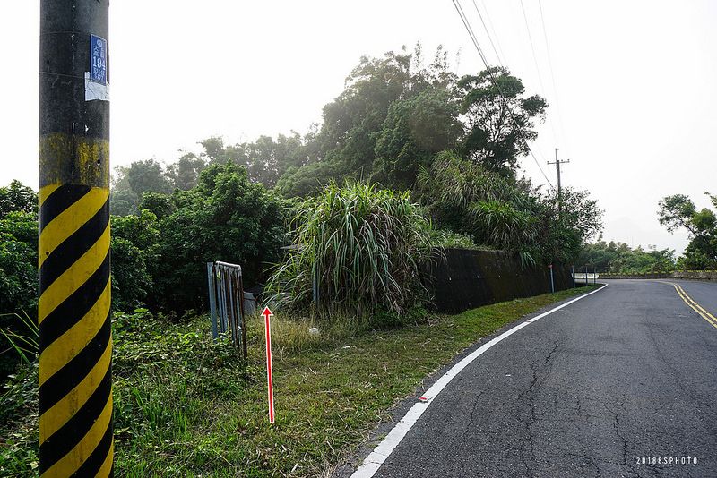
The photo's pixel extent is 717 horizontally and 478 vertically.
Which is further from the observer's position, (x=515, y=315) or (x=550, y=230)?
(x=550, y=230)

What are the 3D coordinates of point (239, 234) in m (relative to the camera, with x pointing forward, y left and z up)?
(11.08, 3.12, 0.13)

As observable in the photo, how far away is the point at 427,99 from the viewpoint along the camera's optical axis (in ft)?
64.0

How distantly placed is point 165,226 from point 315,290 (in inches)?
255

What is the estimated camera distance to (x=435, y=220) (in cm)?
1642

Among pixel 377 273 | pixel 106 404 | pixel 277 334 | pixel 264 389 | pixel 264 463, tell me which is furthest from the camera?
pixel 377 273

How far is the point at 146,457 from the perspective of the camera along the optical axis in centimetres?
291

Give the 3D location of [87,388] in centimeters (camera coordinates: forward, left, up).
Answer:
(174, 112, -62)

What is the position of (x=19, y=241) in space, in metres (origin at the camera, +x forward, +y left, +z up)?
(6.20, 4.99, -0.03)

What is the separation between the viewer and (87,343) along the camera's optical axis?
175 cm

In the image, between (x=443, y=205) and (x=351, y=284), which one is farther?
(x=443, y=205)

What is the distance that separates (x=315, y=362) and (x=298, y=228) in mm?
3530

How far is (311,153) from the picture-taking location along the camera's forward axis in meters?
28.9

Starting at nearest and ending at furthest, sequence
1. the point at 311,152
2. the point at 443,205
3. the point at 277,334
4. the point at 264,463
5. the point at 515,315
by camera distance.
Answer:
the point at 264,463 → the point at 277,334 → the point at 515,315 → the point at 443,205 → the point at 311,152

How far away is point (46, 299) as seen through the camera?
1.70 metres

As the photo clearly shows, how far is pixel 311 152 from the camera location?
2888cm

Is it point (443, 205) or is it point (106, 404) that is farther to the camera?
point (443, 205)

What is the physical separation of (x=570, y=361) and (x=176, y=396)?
4814mm

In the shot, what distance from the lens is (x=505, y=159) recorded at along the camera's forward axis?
22656 mm

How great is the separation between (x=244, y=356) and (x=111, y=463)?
328 centimetres

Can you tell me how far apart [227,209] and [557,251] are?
15.6 metres

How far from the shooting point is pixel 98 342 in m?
1.78

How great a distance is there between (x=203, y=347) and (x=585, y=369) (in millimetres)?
4601
